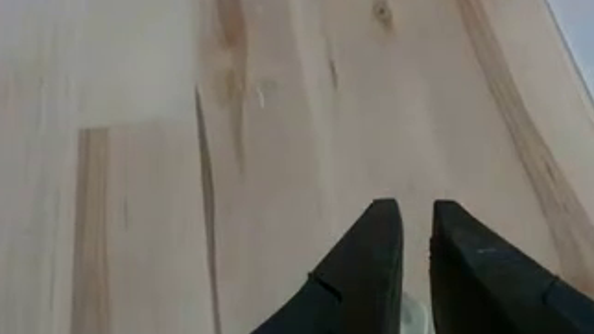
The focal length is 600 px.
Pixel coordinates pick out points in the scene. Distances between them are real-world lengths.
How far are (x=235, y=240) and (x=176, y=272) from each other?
0.02 m

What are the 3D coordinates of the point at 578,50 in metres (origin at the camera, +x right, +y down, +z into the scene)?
(0.122, -0.050, 0.246)

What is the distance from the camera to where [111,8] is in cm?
26.5

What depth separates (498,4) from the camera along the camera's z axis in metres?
0.27

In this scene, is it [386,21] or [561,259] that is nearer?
[561,259]

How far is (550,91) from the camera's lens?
0.797 ft

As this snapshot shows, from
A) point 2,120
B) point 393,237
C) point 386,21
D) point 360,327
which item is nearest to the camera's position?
point 360,327

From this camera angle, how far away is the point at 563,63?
0.821ft

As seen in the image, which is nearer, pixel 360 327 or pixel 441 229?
pixel 360 327

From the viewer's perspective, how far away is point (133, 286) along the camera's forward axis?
205 mm

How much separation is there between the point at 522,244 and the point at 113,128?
0.518 ft

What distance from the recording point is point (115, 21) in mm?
261

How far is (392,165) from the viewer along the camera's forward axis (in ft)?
0.74

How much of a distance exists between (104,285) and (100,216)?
0.081 feet

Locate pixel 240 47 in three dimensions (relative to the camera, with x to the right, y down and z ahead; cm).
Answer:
(-2.3, -5.1, 25.5)

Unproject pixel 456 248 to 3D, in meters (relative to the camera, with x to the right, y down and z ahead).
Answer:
(0.023, 0.012, 0.084)

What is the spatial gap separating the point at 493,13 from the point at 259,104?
4.59 inches

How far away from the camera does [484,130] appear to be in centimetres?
23.4

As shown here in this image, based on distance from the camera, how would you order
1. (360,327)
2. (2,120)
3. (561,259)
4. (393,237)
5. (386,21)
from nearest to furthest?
(360,327) < (393,237) < (561,259) < (2,120) < (386,21)

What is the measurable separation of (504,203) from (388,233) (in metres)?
0.14

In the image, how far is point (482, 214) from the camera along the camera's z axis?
0.22 meters

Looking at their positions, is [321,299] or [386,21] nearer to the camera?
[321,299]

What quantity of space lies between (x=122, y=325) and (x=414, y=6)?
17.7cm
